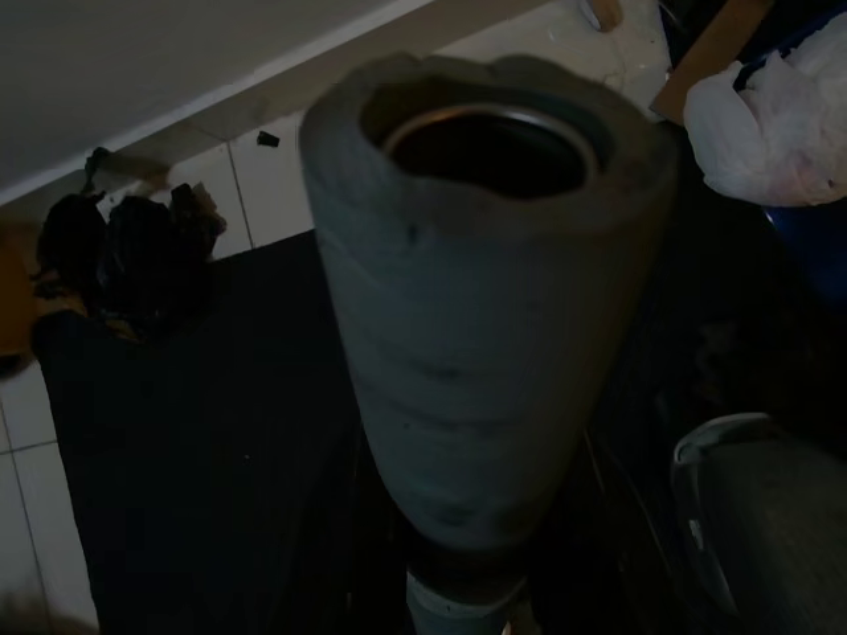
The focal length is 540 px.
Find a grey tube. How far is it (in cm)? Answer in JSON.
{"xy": [486, 278], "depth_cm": 4.3}
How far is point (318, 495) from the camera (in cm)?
6.6
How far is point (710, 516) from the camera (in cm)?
25.9
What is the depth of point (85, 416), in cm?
90.0
